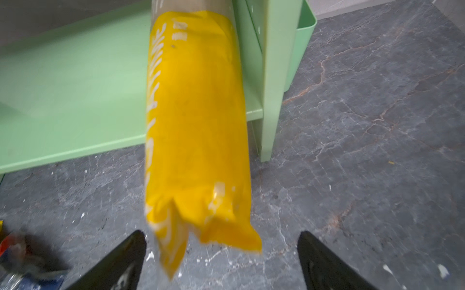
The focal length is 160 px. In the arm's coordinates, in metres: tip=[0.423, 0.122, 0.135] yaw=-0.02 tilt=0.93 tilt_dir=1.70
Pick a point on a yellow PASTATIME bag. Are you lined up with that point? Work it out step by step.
Yellow PASTATIME bag: pixel (196, 120)
Going straight down, the gripper lands at: (220, 237)
Gap right in the image: about -0.003 m
Gap up in the image: about 0.049 m
Image right, in the arm's axes = (cos(yaw), sin(yaw)) = (cos(-0.02), sin(-0.02)) = (1.000, -0.020)
Image up, in the arm's axes = (-sin(yaw), cos(yaw)) = (0.020, 1.000)
Move = gap right * image right + gap up * image up = -0.003 * (1.000, -0.020) + 0.049 * (0.020, 1.000) = (-0.002, 0.049) m
Target = tip + move = (0.423, 0.122) + (-0.002, 0.049) = (0.421, 0.171) m
Distance to move = sqrt((-0.002)^2 + 0.049^2) = 0.049 m
Lined up (within 0.02 m)? 0.049 >= 0.02, so no
